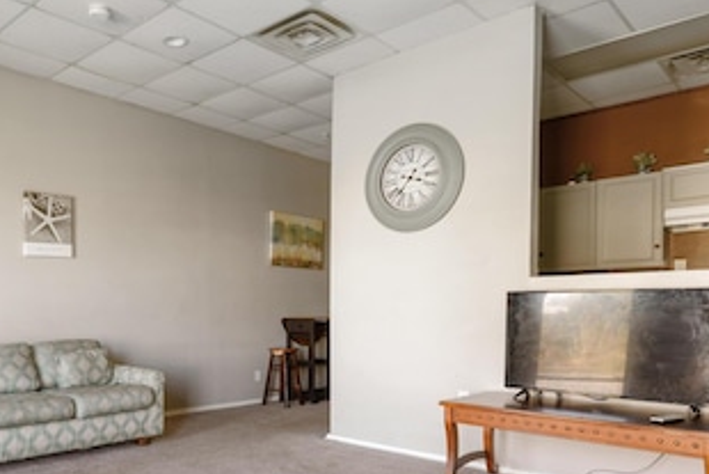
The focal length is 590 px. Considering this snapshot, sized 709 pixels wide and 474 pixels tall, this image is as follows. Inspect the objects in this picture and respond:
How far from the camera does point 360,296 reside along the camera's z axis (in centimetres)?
478

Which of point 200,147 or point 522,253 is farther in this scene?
point 200,147

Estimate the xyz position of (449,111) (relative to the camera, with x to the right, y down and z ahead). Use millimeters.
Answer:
(604, -854, 4496)

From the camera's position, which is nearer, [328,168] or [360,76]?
[360,76]

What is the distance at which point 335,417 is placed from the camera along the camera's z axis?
4.76 metres

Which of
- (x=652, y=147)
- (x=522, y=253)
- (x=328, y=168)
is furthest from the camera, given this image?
(x=328, y=168)

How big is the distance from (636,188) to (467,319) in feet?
7.14

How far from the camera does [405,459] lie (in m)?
4.21

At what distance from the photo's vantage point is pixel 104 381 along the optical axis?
172 inches

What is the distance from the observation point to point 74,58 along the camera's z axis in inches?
173

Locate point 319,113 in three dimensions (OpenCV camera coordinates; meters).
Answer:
(-0.40, -1.17, 5.96)

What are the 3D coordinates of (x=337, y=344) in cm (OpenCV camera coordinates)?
(-17, 89, 484)

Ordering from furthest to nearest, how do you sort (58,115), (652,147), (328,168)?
(328,168) > (652,147) > (58,115)

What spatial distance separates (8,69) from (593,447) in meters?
4.97

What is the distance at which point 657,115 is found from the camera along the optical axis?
589cm

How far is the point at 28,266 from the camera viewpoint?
4457 mm

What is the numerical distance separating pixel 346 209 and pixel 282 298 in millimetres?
2354

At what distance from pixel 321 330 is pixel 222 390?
1.40 m

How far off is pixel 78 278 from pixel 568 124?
15.8 feet

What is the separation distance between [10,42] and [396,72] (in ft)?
9.39

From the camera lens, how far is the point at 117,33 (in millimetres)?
4073

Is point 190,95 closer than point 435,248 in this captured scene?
No

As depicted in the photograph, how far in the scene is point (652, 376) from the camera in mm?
3405
